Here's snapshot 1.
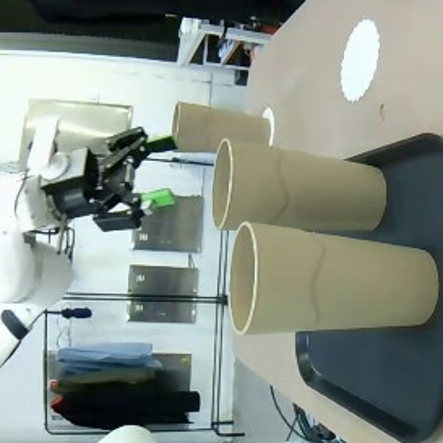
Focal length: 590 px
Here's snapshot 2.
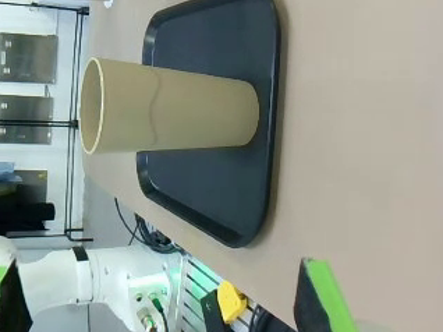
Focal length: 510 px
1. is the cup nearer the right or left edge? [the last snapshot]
Left.
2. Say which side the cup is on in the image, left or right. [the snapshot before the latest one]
Right.
